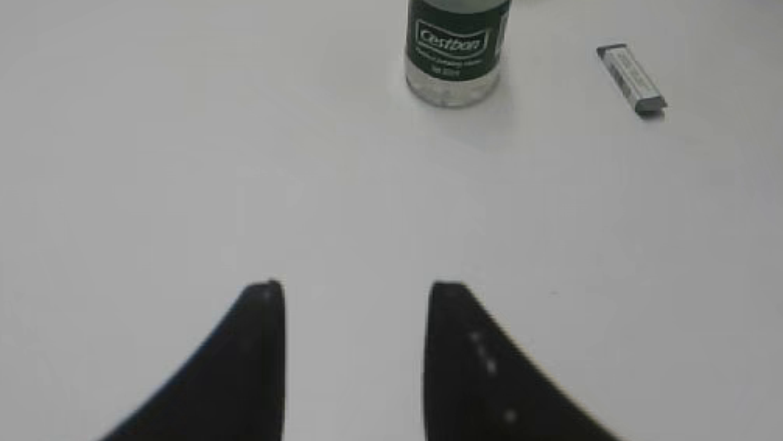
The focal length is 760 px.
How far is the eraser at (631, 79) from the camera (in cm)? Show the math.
Real size ≈ 5.7 cm
Opposite edges: (609, 45), (657, 118)
Size in the image = √((657 - 609)² + (118 - 45)²) = 87 px
Depth = focal length × real size / size in the image = 760 × 5.7 / 87 = 49.8 cm
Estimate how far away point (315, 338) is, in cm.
37.3
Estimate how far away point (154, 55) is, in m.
0.508
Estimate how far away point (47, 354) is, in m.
0.369
